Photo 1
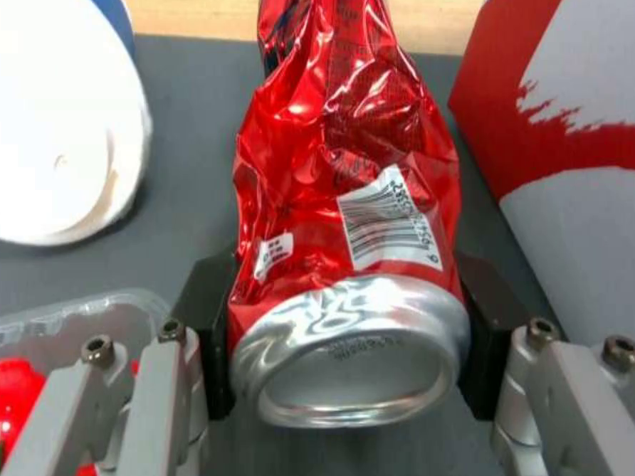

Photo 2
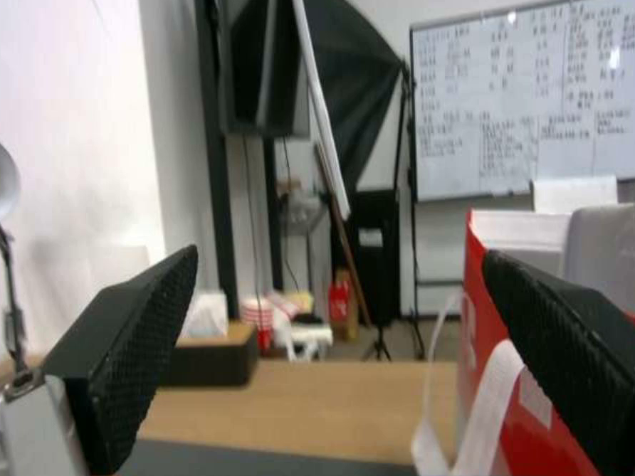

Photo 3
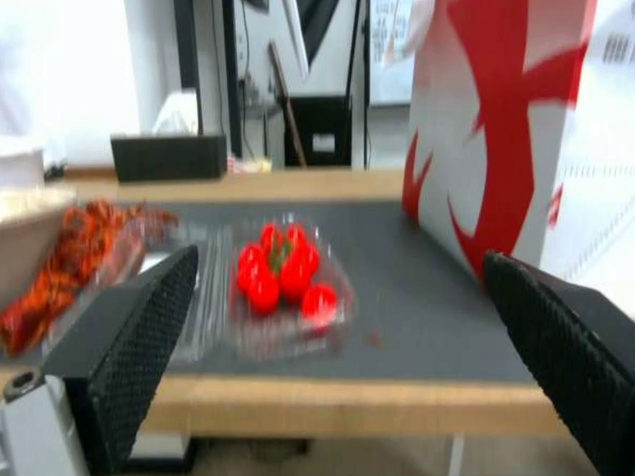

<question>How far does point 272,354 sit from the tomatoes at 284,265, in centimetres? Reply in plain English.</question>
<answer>Around 7.8cm.</answer>
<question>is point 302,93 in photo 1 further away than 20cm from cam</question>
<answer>no</answer>
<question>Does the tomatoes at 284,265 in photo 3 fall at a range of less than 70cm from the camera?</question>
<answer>yes</answer>
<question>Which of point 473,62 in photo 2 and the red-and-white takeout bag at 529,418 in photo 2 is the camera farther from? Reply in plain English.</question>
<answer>point 473,62 in photo 2</answer>
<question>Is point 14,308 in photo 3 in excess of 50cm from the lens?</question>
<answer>no</answer>
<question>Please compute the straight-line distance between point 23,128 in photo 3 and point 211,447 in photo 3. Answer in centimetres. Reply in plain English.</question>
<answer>Roughly 88.8cm.</answer>
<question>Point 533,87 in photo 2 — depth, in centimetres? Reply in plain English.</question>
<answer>Roughly 223.1cm.</answer>
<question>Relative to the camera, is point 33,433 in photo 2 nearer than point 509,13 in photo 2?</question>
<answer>yes</answer>
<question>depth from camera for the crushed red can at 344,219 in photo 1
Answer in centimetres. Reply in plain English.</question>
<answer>About 9.4cm from the camera.</answer>
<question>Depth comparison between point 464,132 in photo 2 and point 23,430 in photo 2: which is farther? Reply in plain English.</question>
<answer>Farther: point 464,132 in photo 2</answer>
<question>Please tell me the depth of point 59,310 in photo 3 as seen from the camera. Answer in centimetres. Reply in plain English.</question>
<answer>That's 29.2cm.</answer>
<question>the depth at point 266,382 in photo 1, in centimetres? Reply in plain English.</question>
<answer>That's 8.9cm.</answer>
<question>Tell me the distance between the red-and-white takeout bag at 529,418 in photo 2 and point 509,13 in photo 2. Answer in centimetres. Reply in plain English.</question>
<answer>About 251.6cm apart.</answer>
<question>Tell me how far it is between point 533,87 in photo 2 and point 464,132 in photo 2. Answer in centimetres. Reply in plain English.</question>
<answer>The distance is about 45.4cm.</answer>
